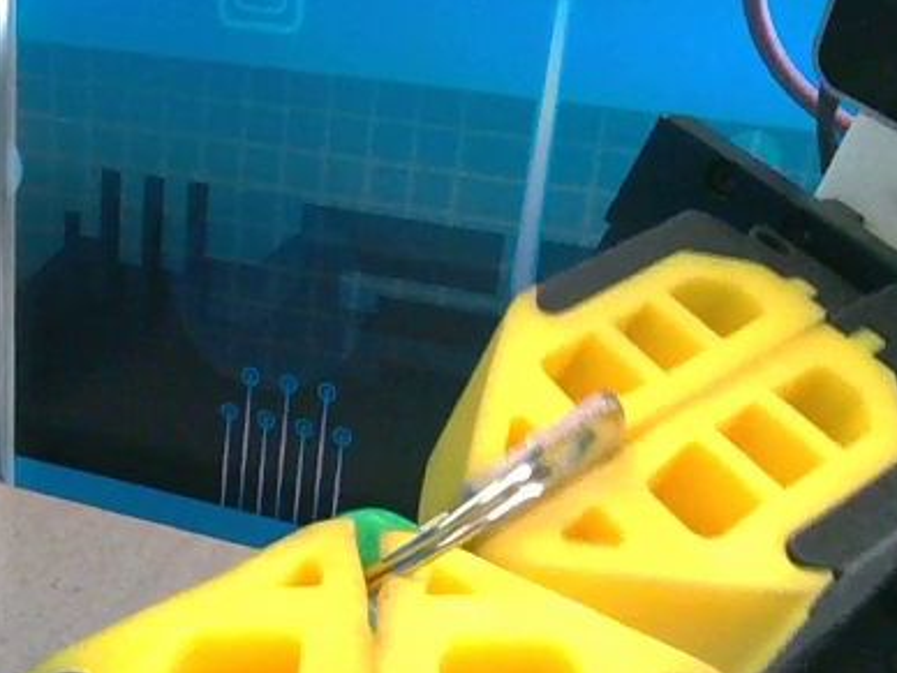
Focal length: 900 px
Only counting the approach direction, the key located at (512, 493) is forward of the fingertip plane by 0.007 m.
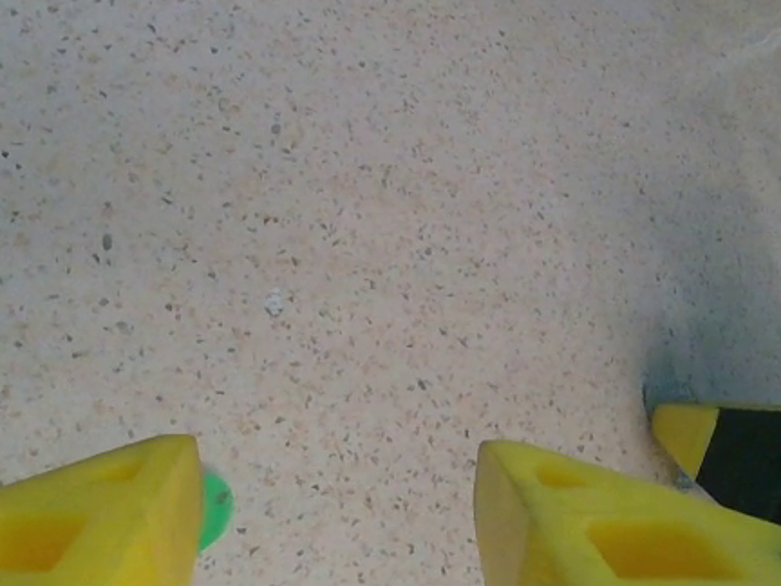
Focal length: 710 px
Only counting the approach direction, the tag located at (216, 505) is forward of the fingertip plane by 0.087 m.
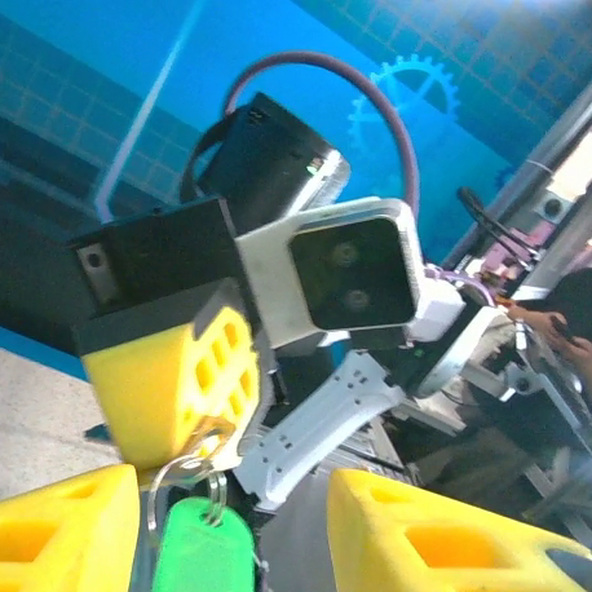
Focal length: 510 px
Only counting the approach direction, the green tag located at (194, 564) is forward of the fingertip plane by 0.007 m.
